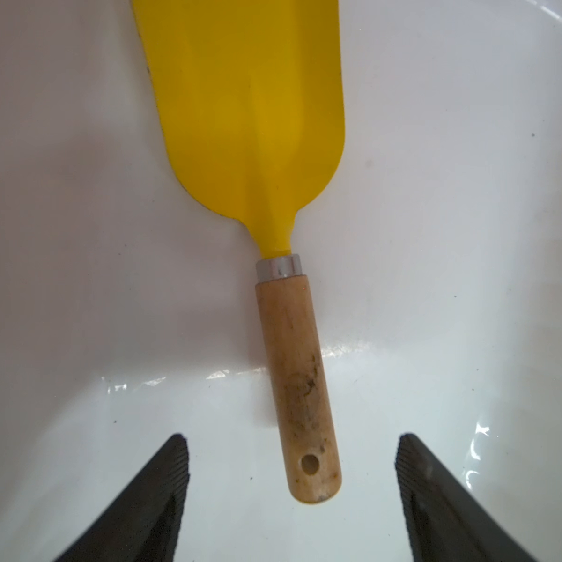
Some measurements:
The lateral offset of the handle seen at column 282, row 289 from the gripper fingertips is 0.004 m left.
The along-axis distance from the fingertips to the handle seen at column 282, row 289 works out to 0.042 m.
The gap between the jaw tips and the yellow shovel seen at column 241, row 59 is about 0.119 m.
To point right at the handle seen at column 282, row 289, the image-frame shift for the gripper is up.
